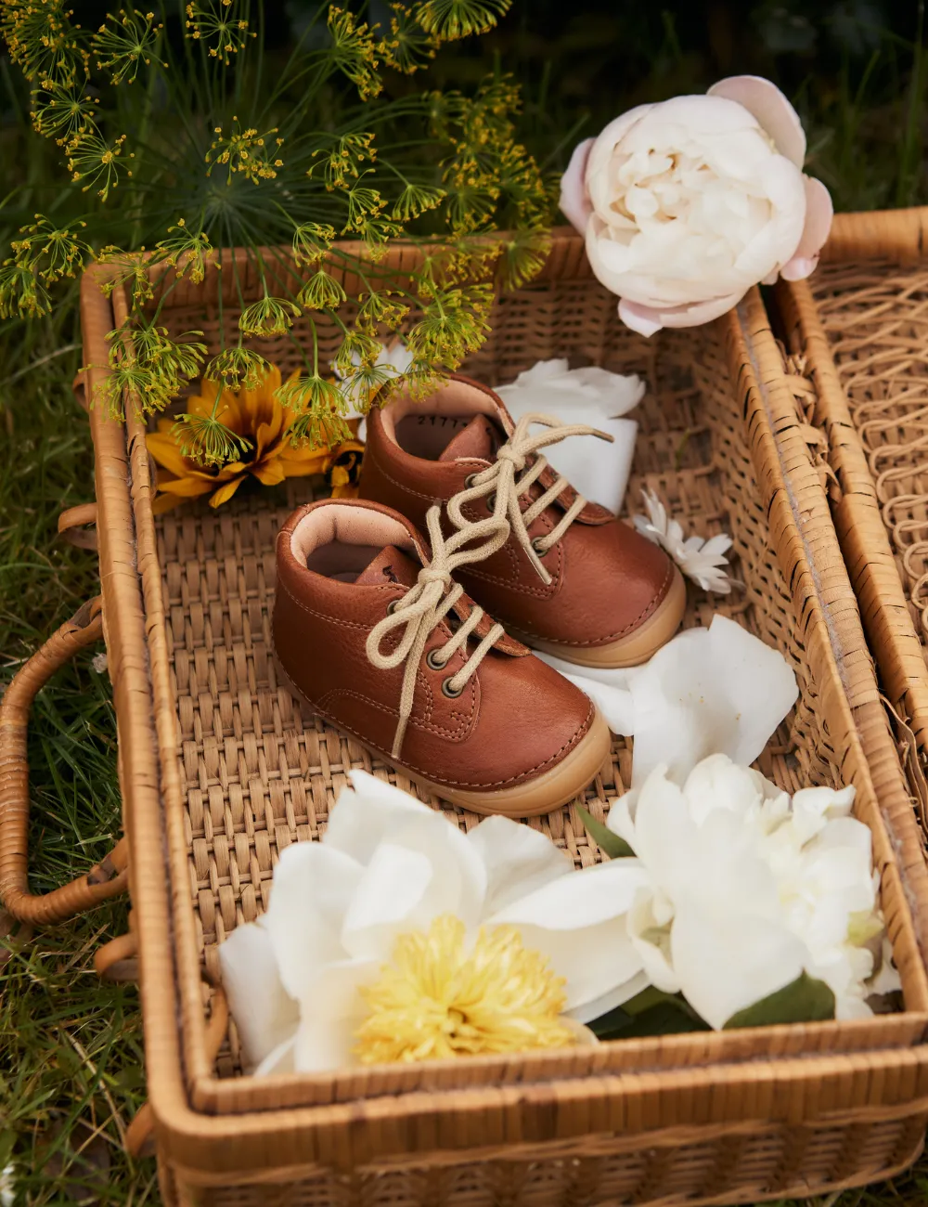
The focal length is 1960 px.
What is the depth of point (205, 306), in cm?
68.6
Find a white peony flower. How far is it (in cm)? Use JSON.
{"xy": [408, 894], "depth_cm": 53.4}
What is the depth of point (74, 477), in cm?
75.1
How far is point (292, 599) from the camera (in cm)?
61.4
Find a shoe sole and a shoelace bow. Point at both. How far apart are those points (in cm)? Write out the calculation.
Shoe sole: at (498, 799), depth: about 61.6 cm
Shoelace bow: at (433, 611), depth: about 60.6 cm
Offset in the image plane: about 6.3 cm
Depth offset = 61.6 - 60.6 = 1.0 cm
Total distance = sqrt(offset in the image plane^2 + depth offset^2) = sqrt(6.3^2 + 1.0^2) = 6.4 cm
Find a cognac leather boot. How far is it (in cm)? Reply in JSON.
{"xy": [425, 662], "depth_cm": 61.0}
